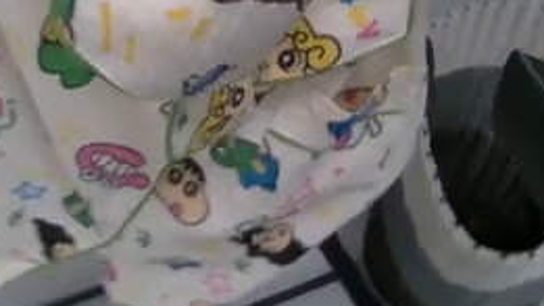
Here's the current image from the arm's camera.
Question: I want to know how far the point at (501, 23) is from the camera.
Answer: About 47.0 inches.

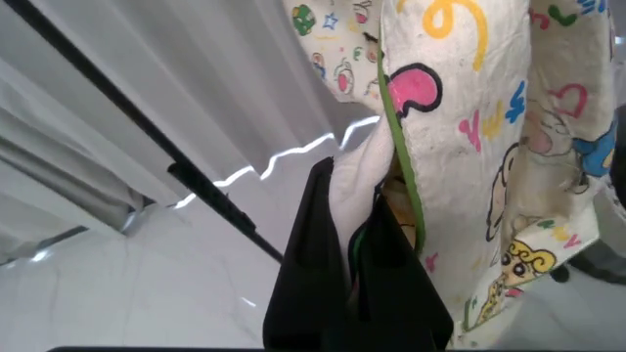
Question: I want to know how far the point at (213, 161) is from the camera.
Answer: About 60.2 inches.

